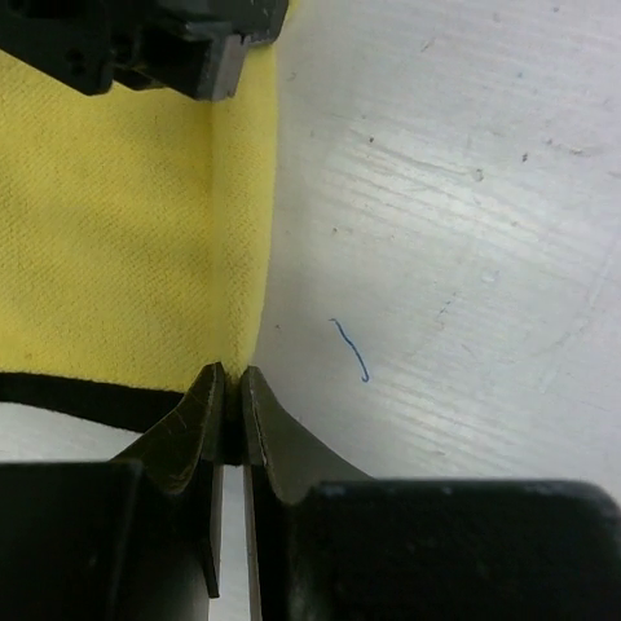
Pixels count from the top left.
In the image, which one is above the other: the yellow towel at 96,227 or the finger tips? The yellow towel at 96,227
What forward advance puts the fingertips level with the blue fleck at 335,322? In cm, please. 2.4 cm
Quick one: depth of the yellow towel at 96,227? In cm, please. 16.5 cm
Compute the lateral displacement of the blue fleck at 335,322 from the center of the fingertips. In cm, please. 3.3 cm right
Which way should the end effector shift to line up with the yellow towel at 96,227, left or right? Left
